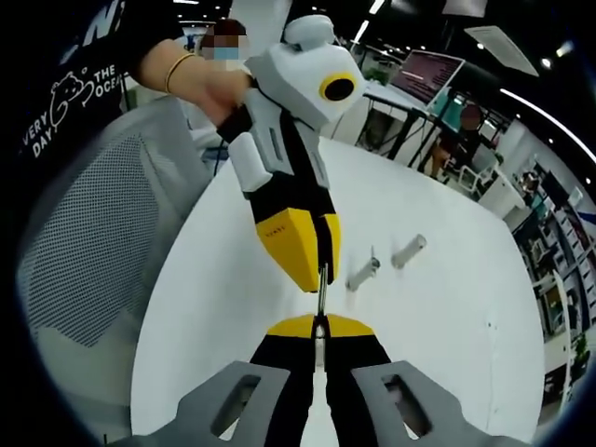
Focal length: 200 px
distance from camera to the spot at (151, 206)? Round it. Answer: 8 in
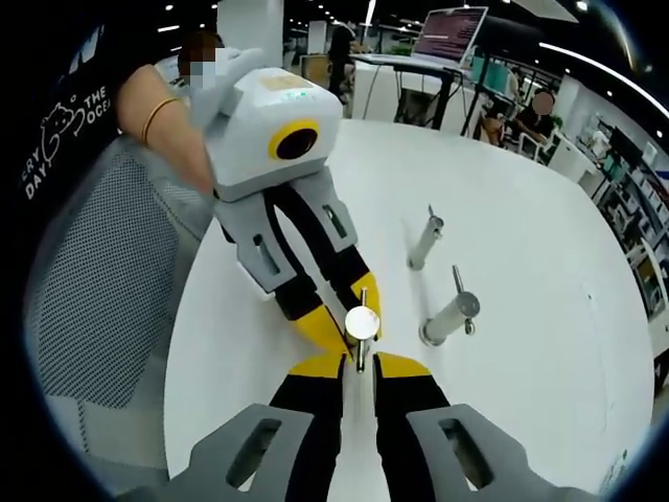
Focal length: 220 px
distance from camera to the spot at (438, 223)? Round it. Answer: 7 in
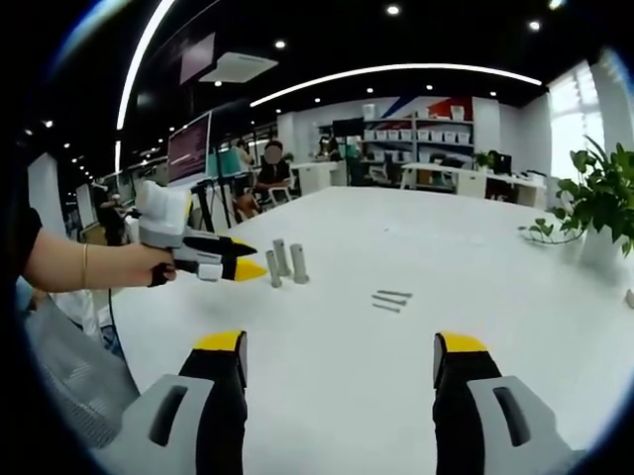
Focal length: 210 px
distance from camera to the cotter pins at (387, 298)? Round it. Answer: 11 in
